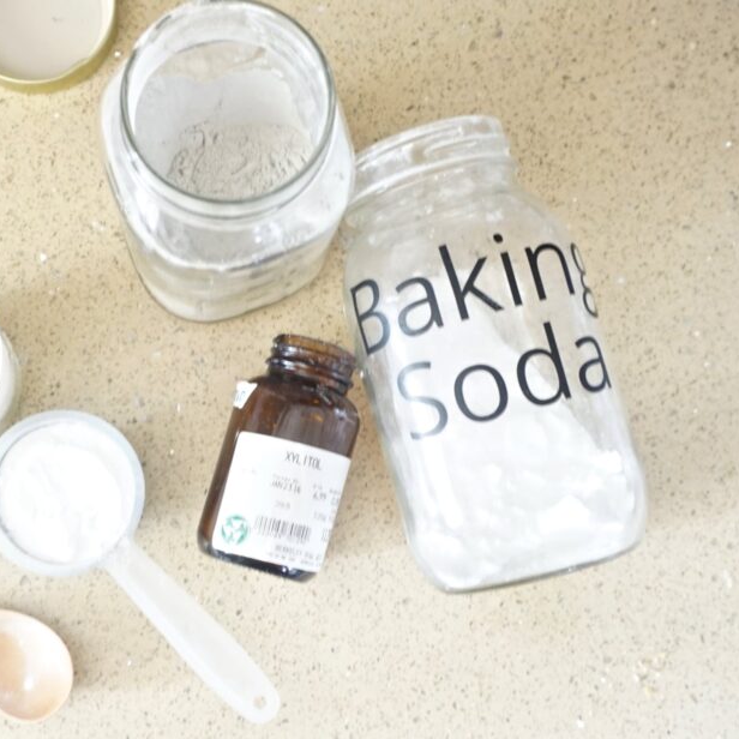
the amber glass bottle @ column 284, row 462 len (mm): 83
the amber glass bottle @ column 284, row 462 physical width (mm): 44
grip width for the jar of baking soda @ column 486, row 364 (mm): 83
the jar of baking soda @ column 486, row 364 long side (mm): 164
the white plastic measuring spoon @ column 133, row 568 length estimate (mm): 147
